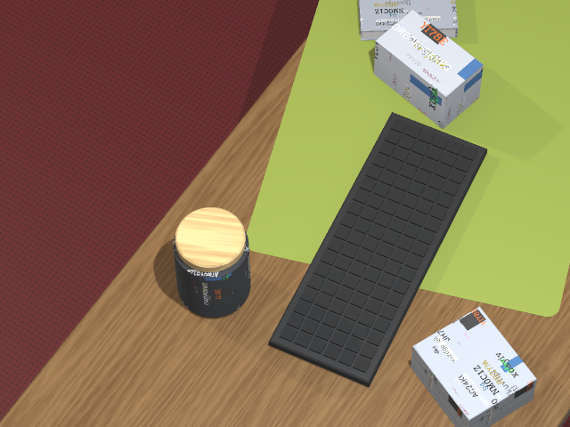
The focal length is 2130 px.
Q: What distance separates the box near (427, 68) from the camera, in feet?
A: 8.7ft
Q: What distance separates the keyboard near (378, 249) from the camera, in feet?
A: 8.4ft
Q: What distance separates the jar near (212, 261) from the camera, in feet?
A: 8.0ft
Q: What distance separates the point at (454, 322) from the camera, in feet?
A: 8.1ft
Q: What distance separates the point at (277, 425) from the camera, in feet?
A: 8.1ft
Q: What distance separates the point at (240, 261) from the camera, in feet?
A: 8.1ft
